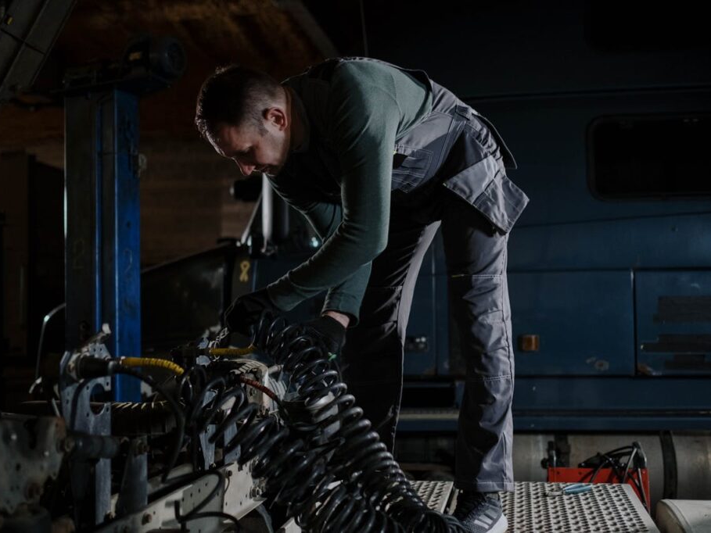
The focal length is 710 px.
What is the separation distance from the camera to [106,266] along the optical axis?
427 centimetres

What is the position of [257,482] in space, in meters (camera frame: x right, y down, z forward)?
(-0.29, 0.65, 2.14)

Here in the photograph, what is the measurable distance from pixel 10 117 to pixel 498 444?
7.12 metres

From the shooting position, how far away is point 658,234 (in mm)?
3837

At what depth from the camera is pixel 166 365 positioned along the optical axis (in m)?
1.78

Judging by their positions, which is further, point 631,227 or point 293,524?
point 631,227

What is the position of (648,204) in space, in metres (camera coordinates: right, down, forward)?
(1.60, -0.34, 3.87)

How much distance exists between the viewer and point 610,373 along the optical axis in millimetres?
3846

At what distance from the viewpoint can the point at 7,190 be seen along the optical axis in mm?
7410

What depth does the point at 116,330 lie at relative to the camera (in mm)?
4215

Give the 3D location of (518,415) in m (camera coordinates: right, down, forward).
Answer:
(0.89, 0.81, 3.86)

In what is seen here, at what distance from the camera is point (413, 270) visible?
2.74 metres

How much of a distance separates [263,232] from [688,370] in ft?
8.14

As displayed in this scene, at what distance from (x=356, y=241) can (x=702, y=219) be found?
2565mm

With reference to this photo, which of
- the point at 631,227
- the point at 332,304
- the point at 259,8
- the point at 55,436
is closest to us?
the point at 55,436

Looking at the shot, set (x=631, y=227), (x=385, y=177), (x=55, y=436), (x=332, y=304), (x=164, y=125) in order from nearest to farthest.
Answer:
(x=55, y=436)
(x=385, y=177)
(x=332, y=304)
(x=631, y=227)
(x=164, y=125)

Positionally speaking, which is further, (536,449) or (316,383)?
(536,449)

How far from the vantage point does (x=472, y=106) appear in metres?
4.01

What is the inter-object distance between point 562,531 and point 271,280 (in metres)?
2.36

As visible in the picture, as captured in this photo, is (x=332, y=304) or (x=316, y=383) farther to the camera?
(x=332, y=304)

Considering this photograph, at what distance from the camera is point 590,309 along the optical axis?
3864 mm

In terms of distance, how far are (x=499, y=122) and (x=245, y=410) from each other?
268 cm

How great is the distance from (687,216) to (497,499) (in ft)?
7.40
